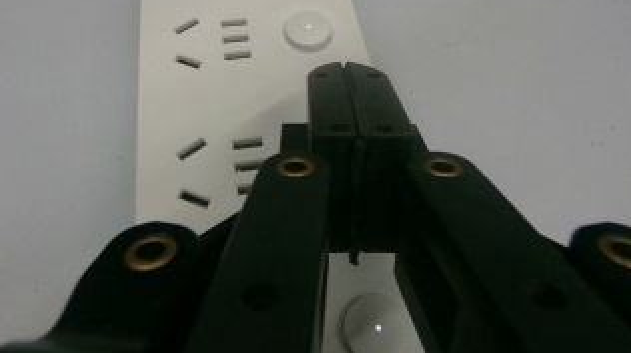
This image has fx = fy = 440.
(1) Slicing the image top to bottom at a point between the button at <308, 30> and the power strip, would the power strip be in the left or right half?
Solution: left
(2) If the photo were rotated 180 degrees, which side of the button at <308, 30> would the power strip be on, right or left?
Solution: right
